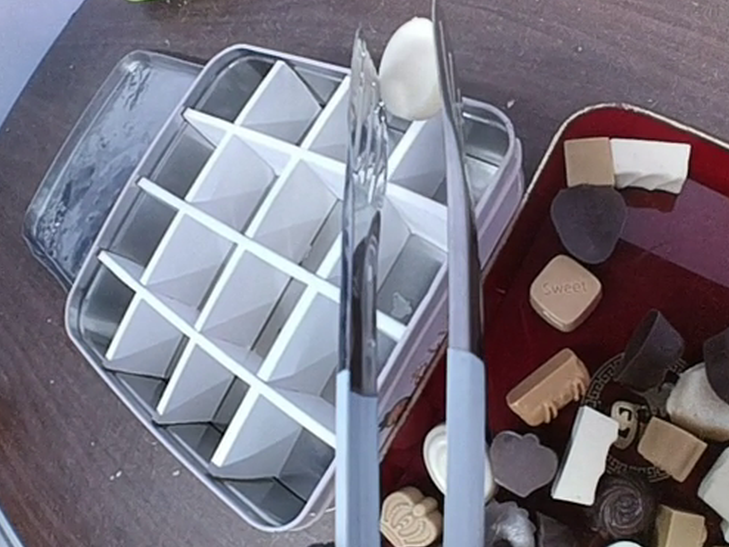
Out of pixel (281, 199) and pixel (717, 367), closest to the camera is pixel (717, 367).
Pixel (145, 345) sits 24 cm from the camera.
The actual distance between pixel (316, 36) and pixel (145, 345) is close to 22 cm.
Measured from the camera, pixel (316, 36) is 31 cm away.
Checking pixel (30, 453) against pixel (400, 491), the farther from the camera turns out to be pixel (30, 453).
The distance between the lens and pixel (2, 394) is 34 cm.
